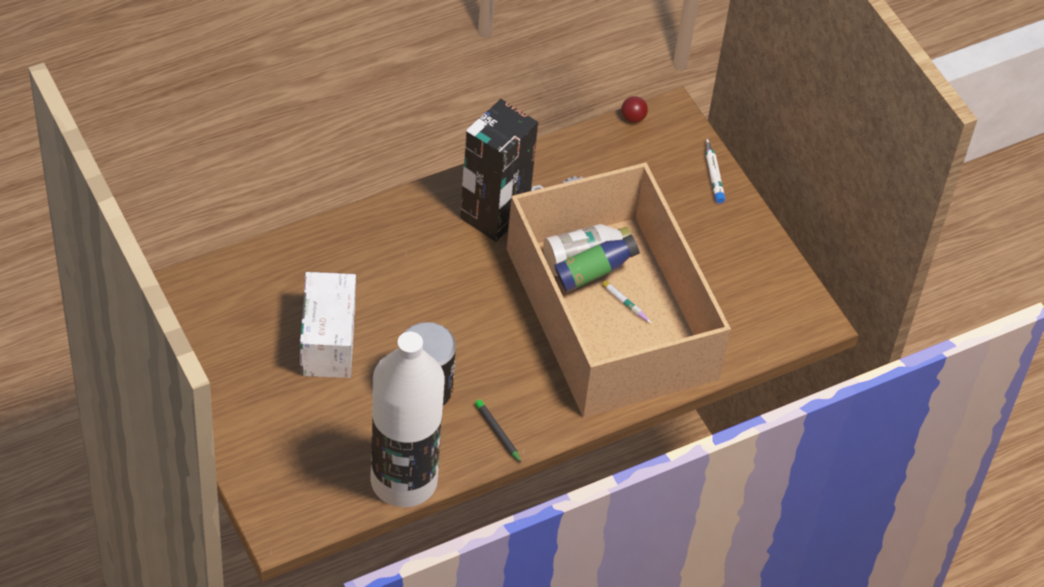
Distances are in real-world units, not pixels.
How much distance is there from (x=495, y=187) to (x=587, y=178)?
129 mm

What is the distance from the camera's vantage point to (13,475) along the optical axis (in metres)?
4.120

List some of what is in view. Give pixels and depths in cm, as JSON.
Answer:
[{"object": "marker", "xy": [714, 174], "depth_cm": 359.0}, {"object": "pen", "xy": [624, 300], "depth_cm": 344.7}]

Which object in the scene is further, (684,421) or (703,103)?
(703,103)

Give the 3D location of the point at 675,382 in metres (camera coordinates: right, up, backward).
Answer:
(0.208, -0.121, -3.354)

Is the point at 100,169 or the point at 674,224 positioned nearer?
the point at 674,224

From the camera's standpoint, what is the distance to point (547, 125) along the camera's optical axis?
464.7cm

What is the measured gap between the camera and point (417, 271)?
11.381ft

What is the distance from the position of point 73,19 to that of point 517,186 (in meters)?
1.574

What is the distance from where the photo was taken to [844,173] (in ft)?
11.380

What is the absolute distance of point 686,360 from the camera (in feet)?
10.886

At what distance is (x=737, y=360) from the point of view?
3413mm

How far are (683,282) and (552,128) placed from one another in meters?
1.272

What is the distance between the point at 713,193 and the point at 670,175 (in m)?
0.069

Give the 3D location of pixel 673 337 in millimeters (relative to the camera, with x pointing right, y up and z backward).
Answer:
(209, -61, -3425)

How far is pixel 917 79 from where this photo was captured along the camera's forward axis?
3193 millimetres

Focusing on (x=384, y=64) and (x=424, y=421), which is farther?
(x=384, y=64)

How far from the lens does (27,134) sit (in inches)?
179.33
